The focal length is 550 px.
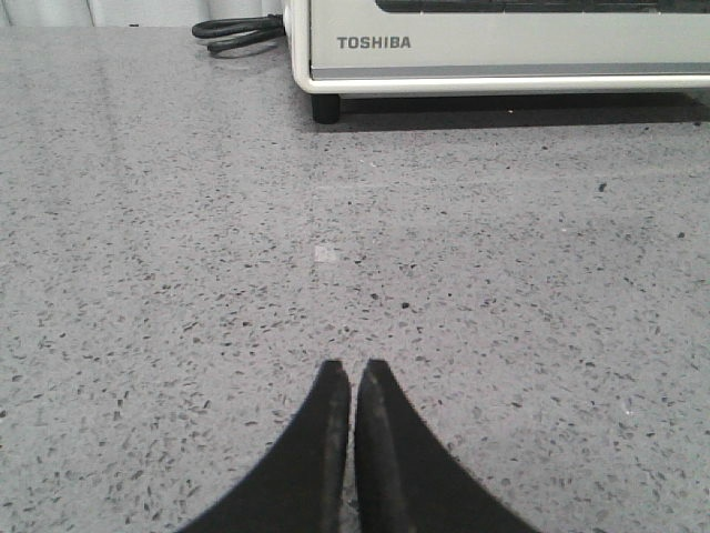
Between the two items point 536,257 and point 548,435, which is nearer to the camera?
point 548,435

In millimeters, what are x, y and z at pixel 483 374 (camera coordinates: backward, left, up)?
(-175, -41, -41)

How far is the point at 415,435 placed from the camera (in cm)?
8.2

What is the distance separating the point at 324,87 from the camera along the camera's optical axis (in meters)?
0.300

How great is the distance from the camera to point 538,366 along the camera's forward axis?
17.8 centimetres

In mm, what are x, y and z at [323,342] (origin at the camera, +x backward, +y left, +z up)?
(-186, 11, -33)

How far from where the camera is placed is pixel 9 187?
27.0 centimetres

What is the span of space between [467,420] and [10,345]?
0.150 m

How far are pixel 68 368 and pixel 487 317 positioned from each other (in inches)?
5.55

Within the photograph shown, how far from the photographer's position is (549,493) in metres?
0.143

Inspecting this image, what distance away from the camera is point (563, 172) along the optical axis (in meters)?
0.286

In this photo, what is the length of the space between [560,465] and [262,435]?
82 millimetres

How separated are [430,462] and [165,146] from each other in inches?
10.94

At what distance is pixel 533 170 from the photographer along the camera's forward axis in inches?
11.35

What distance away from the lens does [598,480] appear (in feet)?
0.479

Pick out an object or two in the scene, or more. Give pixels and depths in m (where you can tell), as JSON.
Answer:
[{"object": "oven", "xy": [499, 49], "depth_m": 0.310}, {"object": "dark cord", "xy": [235, 33]}]

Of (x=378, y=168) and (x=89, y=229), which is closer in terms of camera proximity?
(x=89, y=229)

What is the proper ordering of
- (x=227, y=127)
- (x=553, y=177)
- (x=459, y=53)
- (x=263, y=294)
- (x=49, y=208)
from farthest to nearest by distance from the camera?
(x=227, y=127) → (x=459, y=53) → (x=553, y=177) → (x=49, y=208) → (x=263, y=294)
